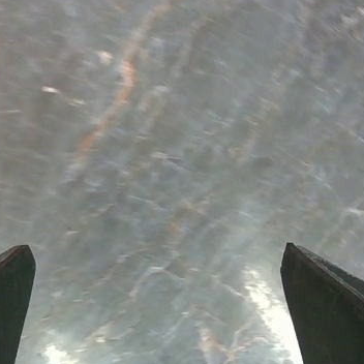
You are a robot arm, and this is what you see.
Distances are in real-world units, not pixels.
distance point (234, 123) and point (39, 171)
14.5 centimeters
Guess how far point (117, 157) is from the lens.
32.3 centimeters
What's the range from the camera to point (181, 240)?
31.4 centimeters
